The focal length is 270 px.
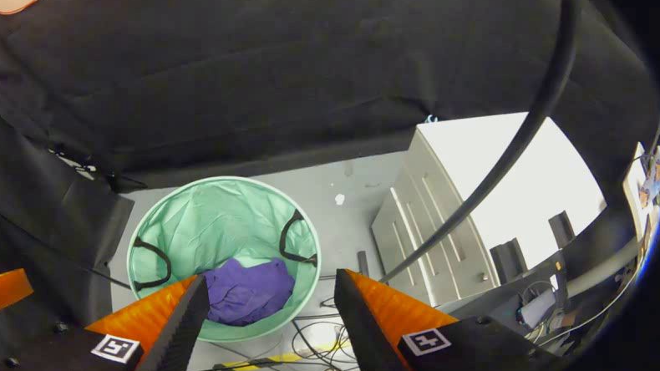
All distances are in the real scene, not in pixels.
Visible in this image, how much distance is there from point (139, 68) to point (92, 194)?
74.9cm

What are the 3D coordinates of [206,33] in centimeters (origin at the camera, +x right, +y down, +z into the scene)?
(-31.9, -48.8, 57.5)

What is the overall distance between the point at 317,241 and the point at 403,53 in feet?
2.660

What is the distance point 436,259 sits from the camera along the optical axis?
0.557 metres

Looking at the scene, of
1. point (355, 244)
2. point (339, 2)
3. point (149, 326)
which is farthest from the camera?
point (355, 244)

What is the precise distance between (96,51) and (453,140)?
967mm

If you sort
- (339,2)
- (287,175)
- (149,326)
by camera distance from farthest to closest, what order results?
(287,175), (339,2), (149,326)

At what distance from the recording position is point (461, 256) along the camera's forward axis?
0.459m

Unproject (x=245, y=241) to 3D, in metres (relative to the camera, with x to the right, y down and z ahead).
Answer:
(-0.265, 0.208, 0.814)

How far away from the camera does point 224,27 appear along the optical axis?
23.02 inches

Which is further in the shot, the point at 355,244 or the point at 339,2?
the point at 355,244

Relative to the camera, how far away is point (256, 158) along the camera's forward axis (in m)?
1.172

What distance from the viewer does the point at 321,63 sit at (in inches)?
32.04

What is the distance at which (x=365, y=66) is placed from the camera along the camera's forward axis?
0.875 m

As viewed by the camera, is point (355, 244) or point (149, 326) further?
point (355, 244)

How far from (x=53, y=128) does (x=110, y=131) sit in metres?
0.267

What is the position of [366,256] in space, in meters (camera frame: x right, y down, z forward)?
(0.153, 0.315, 1.015)

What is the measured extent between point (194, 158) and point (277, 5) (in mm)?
795

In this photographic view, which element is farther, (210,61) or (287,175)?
(287,175)

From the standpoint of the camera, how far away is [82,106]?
576 mm

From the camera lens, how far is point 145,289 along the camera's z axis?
42.4 cm

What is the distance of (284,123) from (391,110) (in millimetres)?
480

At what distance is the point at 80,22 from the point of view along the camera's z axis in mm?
339
